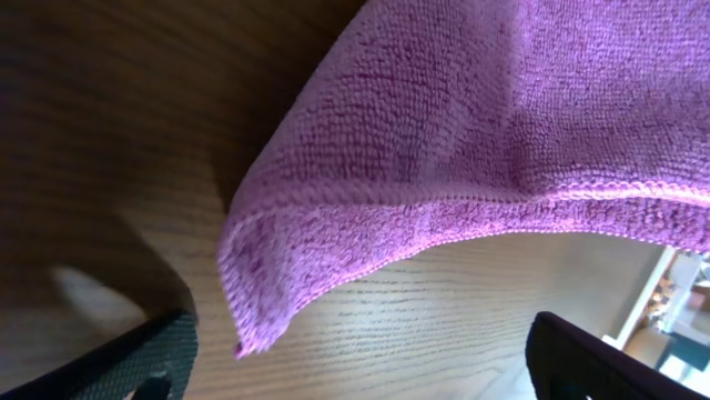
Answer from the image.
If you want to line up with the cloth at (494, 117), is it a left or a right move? Right.
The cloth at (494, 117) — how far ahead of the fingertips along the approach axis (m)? 0.034 metres.
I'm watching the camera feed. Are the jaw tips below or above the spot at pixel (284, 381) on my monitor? Above.
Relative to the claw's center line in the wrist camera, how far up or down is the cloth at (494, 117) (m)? 0.048 metres up.
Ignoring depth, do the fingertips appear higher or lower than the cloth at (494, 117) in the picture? Lower.
